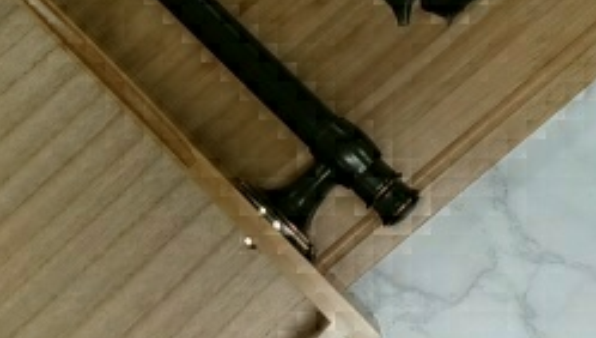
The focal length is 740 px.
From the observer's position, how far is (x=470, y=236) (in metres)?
0.442

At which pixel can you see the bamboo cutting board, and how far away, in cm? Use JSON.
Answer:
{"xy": [503, 51], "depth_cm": 43.0}

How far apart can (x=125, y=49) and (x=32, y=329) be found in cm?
17.7

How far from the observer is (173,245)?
0.433 metres

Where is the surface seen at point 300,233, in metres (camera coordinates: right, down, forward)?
(0.001, 0.031, 0.349)

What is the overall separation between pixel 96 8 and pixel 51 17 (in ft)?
0.298

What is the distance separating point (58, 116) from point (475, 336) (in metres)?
0.280

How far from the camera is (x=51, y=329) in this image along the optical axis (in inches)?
17.10

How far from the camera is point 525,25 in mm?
430

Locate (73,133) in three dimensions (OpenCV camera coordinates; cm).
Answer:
(-13.6, -2.2, 44.3)

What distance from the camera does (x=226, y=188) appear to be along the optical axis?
34.5 cm

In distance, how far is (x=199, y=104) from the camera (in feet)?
1.459

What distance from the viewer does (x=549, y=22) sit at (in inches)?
16.90

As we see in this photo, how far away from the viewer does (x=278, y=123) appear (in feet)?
1.440

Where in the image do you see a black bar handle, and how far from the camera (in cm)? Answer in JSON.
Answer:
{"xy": [240, 51], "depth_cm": 38.1}

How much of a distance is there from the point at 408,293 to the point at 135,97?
0.199 meters
